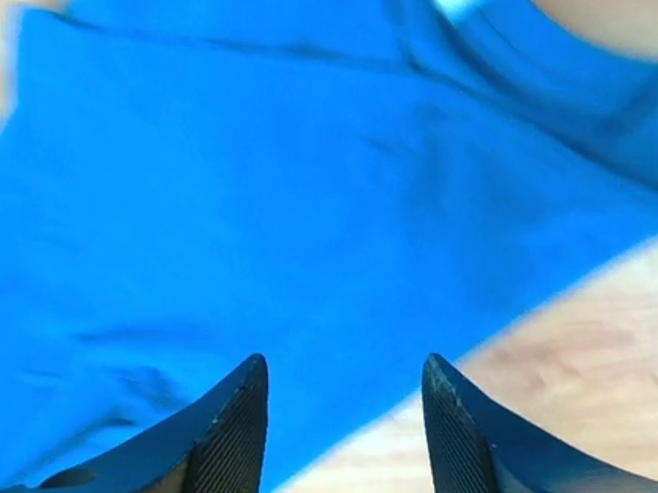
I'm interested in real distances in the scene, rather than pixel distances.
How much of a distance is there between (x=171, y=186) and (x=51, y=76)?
2.81 inches

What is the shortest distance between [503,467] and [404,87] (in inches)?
6.42

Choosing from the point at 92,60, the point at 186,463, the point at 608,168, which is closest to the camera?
the point at 186,463

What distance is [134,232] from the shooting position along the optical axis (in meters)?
0.258

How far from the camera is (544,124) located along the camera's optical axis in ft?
0.670

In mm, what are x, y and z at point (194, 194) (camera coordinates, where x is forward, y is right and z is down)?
(247, -55, -21)

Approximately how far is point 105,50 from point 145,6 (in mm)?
25

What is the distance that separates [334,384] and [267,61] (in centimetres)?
13.2

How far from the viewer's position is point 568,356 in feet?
0.710

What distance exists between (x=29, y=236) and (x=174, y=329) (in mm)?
83

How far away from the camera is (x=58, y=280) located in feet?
0.915

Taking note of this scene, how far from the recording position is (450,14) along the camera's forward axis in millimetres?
207

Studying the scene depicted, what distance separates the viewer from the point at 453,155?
0.217 meters

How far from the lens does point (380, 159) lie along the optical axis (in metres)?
0.225

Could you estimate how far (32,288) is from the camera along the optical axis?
286 millimetres

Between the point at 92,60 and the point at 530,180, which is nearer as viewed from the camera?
the point at 530,180

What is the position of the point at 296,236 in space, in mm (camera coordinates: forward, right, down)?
(238, -13, -4)

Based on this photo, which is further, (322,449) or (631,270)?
(322,449)

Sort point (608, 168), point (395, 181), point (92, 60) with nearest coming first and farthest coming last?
point (608, 168) → point (395, 181) → point (92, 60)

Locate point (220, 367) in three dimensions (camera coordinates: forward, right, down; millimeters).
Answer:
(265, -49, 55)

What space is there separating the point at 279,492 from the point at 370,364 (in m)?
0.087

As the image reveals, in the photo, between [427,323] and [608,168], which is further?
[427,323]

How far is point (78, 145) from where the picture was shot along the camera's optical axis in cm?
26.0
